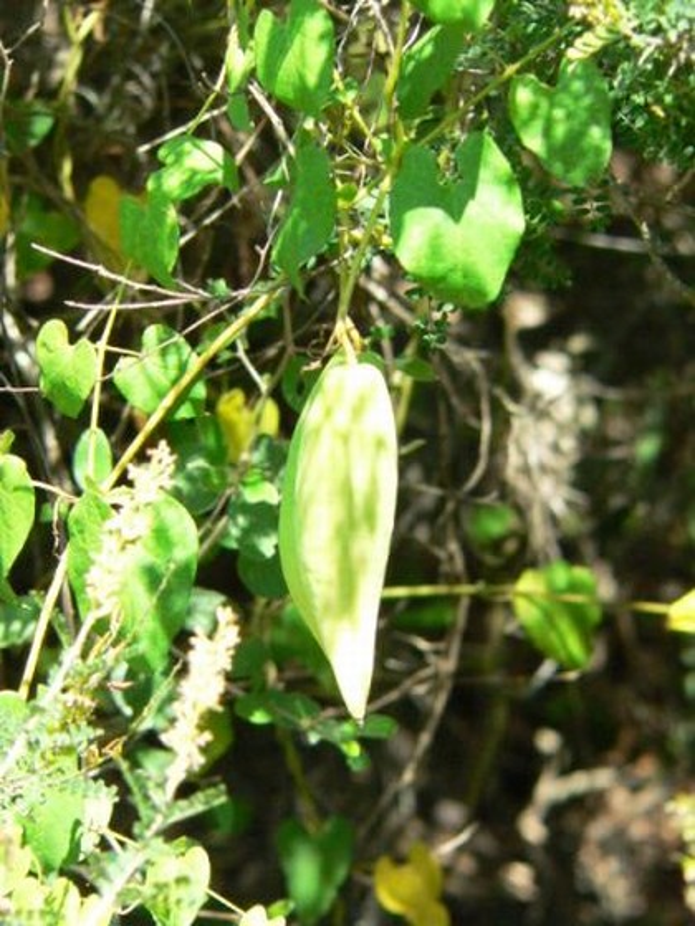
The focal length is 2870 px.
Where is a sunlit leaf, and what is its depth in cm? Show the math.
Location: (457, 222)
Opposite edges: (459, 146), (460, 303)
Span in the image = sqrt((460 - 459)**2 + (303 - 146)**2) = 157 px
Real span ~ 3.9 cm
Distance = focal length * real span / span in the image = 2870 * 3.9 / 157 = 71.3 cm
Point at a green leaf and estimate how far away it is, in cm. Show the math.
Location: (159, 581)
Opposite edges: (148, 667), (172, 498)
Span in the image = sqrt((172 - 148)**2 + (667 - 498)**2) = 171 px
Real span ~ 4.4 cm
Distance = focal length * real span / span in the image = 2870 * 4.4 / 171 = 73.8 cm
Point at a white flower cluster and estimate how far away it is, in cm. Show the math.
Location: (199, 696)
Opposite edges: (169, 797), (227, 607)
Span in the image = sqrt((227 - 169)**2 + (797 - 607)**2) = 199 px
Real span ~ 4.6 cm
Distance = focal length * real span / span in the image = 2870 * 4.6 / 199 = 66.3 cm
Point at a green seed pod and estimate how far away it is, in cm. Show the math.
Location: (340, 516)
Opposite edges: (343, 354), (349, 711)
Span in the image = sqrt((349 - 343)**2 + (711 - 354)**2) = 357 px
Real span ~ 9.0 cm
Distance = focal length * real span / span in the image = 2870 * 9.0 / 357 = 72.4 cm
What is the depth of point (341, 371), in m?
0.73
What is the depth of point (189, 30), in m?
0.96
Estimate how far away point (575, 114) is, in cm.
72.0
